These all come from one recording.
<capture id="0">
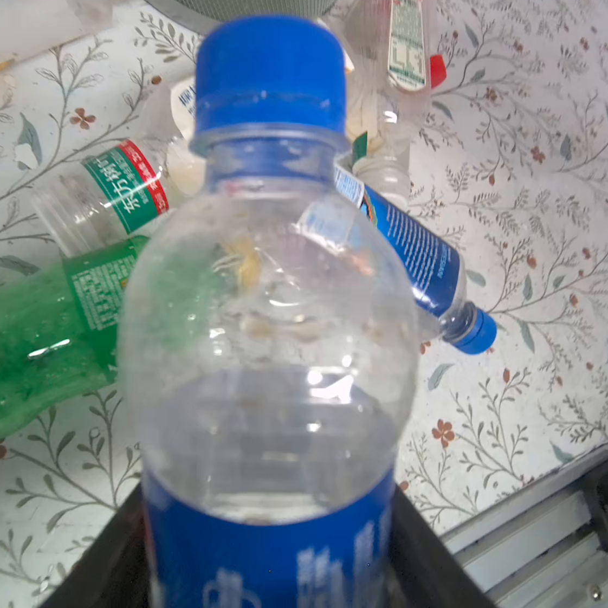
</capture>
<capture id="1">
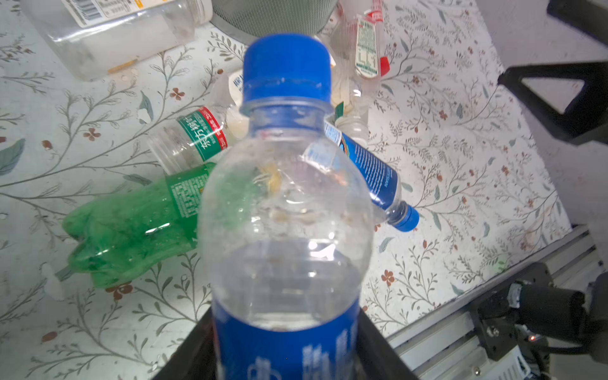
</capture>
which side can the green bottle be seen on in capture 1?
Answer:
left
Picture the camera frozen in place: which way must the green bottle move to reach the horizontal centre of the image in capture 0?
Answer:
right
